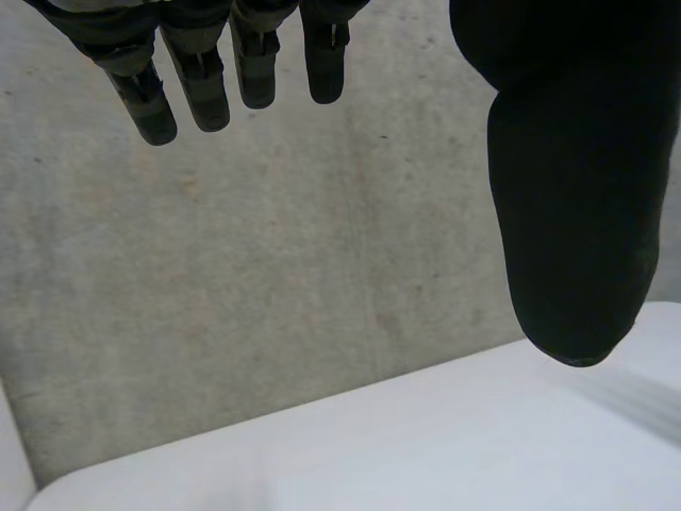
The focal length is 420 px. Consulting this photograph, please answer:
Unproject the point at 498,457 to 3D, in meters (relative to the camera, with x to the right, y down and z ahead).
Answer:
(0.192, 0.243, 0.508)

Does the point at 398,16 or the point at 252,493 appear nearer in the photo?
the point at 252,493

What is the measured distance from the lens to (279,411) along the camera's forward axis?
2.349 ft

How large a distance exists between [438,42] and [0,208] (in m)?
0.724

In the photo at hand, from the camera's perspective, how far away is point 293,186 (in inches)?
26.76

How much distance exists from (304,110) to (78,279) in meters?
0.432

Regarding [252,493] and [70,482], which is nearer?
[252,493]

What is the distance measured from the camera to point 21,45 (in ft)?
1.857

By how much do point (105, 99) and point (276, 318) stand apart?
16.35 inches

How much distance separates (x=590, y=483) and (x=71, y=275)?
2.364 ft

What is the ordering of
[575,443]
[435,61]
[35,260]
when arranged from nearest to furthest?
[575,443], [35,260], [435,61]

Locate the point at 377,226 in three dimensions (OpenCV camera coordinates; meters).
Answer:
(0.062, -0.057, 0.724)

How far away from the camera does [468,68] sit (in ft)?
2.409

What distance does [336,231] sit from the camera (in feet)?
2.321

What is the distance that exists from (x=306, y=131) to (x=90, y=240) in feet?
1.204

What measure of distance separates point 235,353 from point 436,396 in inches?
13.20

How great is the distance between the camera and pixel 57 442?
63.8 centimetres

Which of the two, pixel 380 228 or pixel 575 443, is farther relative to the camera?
pixel 380 228

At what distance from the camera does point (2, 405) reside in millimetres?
594

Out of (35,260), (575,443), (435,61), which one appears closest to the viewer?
(575,443)

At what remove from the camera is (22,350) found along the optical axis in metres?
0.610

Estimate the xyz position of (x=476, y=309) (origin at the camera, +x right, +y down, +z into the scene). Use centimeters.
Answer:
(25.6, 9.6, 79.4)

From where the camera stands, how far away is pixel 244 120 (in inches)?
25.54
